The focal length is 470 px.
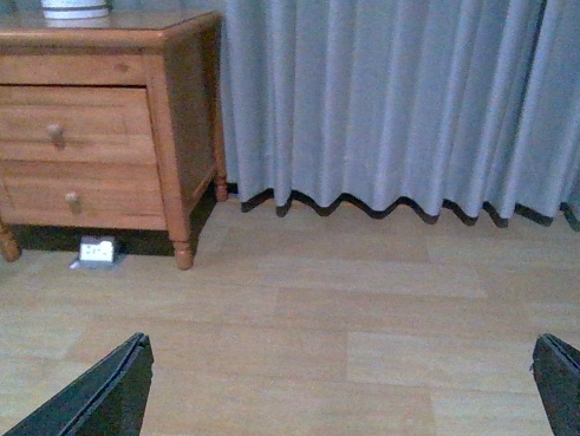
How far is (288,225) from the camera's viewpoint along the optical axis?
4.167 feet

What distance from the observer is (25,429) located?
0.070 meters

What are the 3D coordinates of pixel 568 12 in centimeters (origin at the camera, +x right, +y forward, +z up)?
(58.2, 98.6, 42.9)

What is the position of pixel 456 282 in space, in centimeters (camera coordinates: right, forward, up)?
(37.1, 103.2, -14.5)

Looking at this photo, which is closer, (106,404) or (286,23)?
(106,404)

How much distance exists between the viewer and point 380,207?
1.239 meters

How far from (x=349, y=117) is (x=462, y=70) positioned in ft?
0.894

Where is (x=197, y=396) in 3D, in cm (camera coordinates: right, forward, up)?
(-15.2, 76.3, -29.5)

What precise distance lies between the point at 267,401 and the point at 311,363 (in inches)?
4.44

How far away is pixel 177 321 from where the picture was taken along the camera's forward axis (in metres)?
0.932

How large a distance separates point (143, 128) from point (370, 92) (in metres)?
0.526

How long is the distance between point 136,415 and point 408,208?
1.300 metres

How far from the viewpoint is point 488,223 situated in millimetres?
1252

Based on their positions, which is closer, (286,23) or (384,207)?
(286,23)

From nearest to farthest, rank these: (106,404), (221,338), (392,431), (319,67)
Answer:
1. (106,404)
2. (392,431)
3. (221,338)
4. (319,67)

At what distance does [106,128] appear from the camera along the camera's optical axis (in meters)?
0.879

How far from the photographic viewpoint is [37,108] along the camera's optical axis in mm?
876

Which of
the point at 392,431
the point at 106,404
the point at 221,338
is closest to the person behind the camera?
the point at 106,404

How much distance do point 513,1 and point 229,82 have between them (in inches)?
24.68

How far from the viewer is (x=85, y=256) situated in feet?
3.654

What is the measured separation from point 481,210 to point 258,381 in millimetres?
858

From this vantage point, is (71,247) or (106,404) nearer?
(106,404)

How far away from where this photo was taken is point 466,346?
33.74 inches
